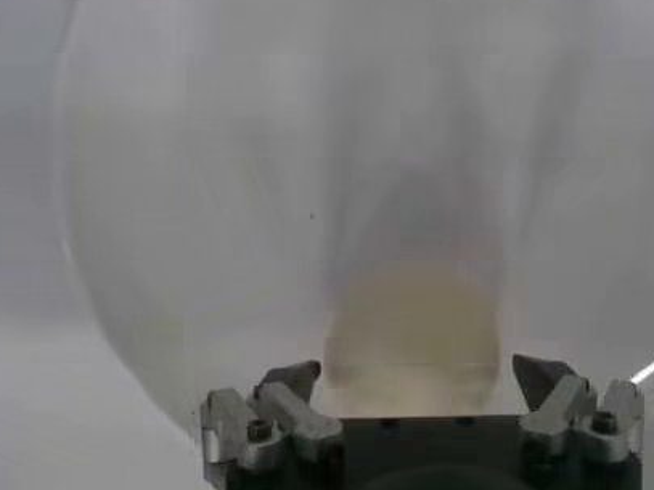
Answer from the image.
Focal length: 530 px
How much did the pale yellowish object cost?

Can't tell from the photo.

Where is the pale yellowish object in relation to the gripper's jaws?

It is between the two jaws of the gripper.

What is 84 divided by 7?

It's 12.

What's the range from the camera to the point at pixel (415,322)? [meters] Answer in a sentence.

Its depth is about 0.256 m.

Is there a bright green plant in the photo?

No, there isn't.

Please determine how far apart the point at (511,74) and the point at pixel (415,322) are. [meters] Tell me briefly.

Around 0.130 m, point to point.

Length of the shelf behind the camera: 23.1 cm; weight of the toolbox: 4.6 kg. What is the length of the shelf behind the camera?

The shelf behind the camera is 23.1 cm long.

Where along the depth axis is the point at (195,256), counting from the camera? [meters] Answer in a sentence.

The camera is 0.249 m from the point at (195,256).

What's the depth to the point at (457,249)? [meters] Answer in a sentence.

It's about 0.256 m away.

